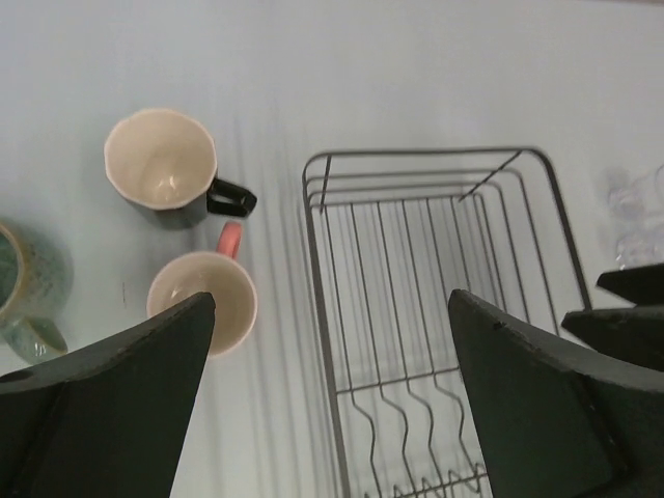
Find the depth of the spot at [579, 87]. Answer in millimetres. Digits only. 576
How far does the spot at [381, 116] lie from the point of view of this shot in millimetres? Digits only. 490
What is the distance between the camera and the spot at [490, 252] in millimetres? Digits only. 488
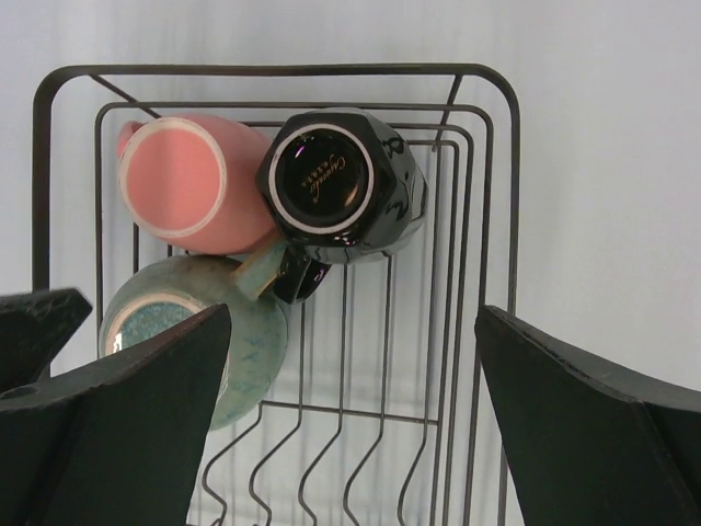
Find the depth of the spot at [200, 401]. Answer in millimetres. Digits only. 122
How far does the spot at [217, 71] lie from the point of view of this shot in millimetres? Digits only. 212
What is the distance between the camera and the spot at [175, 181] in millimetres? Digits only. 203
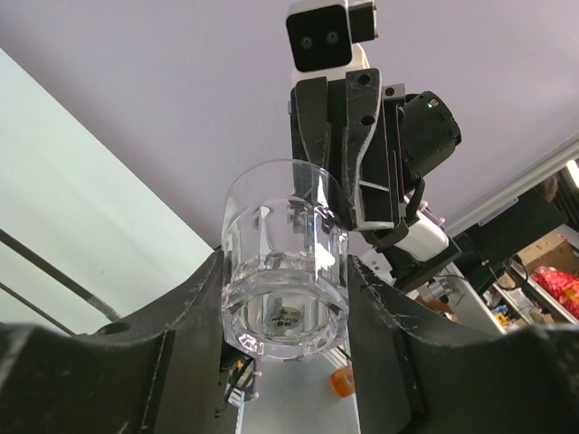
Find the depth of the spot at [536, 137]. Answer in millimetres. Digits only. 804
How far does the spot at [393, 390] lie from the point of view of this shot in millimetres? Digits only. 71
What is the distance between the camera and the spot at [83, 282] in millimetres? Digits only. 460
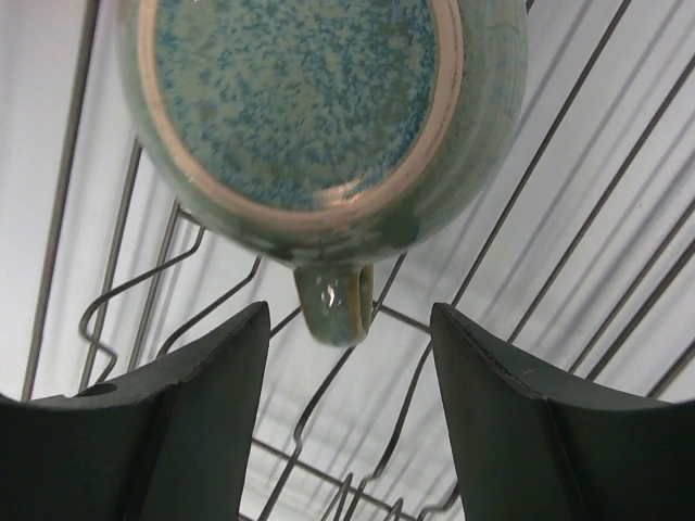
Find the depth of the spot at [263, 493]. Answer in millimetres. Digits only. 275
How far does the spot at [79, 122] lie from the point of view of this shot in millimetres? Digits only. 218
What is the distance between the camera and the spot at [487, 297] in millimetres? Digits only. 209
